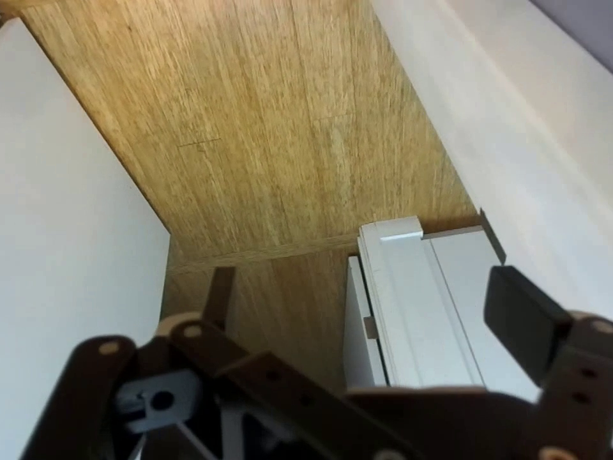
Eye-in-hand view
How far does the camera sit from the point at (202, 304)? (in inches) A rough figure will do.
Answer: 86 in
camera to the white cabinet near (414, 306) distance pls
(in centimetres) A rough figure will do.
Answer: 159 cm
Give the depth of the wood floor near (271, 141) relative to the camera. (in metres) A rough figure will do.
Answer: 1.51 m
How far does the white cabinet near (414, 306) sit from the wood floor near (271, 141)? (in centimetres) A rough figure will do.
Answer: 72 cm
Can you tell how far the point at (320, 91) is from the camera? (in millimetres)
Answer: 1394 mm
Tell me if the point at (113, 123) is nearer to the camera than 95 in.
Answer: yes
